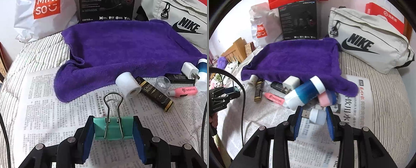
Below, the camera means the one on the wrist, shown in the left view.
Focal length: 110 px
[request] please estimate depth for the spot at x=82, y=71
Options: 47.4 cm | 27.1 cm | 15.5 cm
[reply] 15.5 cm
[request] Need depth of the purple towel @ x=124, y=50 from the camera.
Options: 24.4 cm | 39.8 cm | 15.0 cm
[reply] 24.4 cm
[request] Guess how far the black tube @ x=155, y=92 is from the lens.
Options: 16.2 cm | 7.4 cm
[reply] 16.2 cm
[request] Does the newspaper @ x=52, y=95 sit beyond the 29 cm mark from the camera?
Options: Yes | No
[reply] No
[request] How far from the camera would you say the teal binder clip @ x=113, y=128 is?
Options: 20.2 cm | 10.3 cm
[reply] 10.3 cm
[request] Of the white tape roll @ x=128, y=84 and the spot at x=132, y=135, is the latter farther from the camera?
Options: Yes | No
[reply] No
